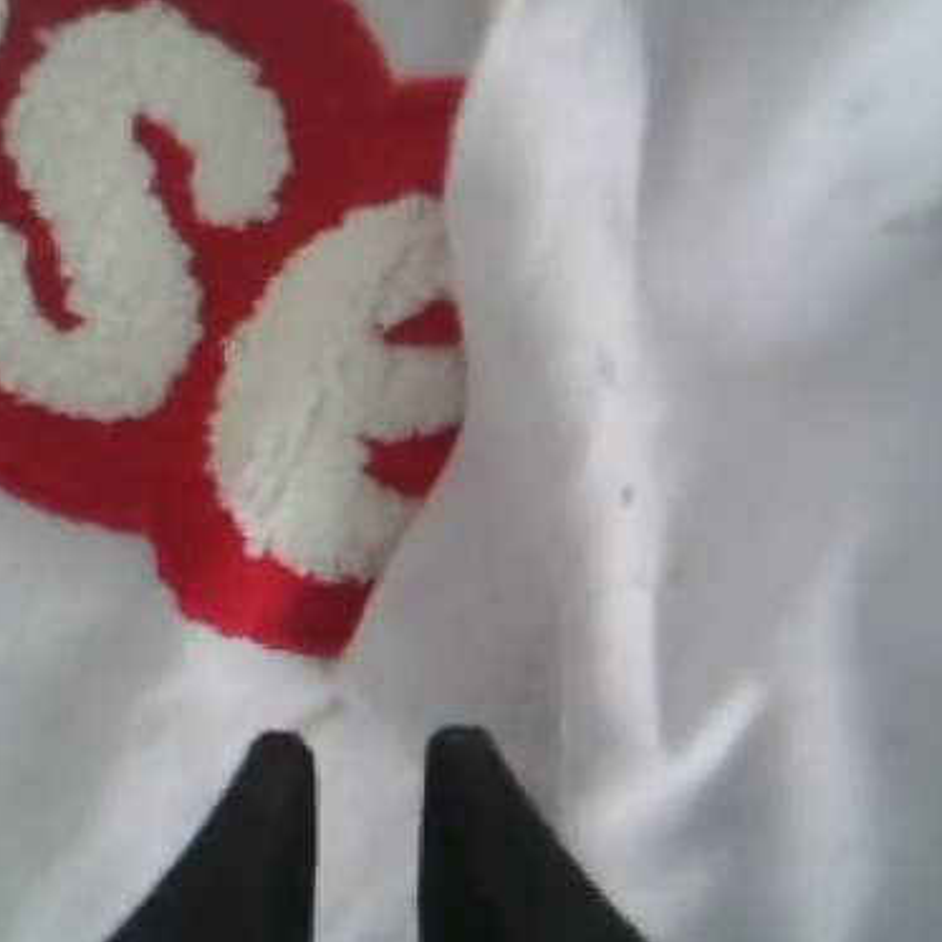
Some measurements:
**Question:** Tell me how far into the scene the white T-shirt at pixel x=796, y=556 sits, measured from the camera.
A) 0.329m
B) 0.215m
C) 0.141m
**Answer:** C

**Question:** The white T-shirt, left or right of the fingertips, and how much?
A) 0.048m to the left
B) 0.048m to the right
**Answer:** B

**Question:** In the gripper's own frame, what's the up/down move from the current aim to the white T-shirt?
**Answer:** 0.016m up

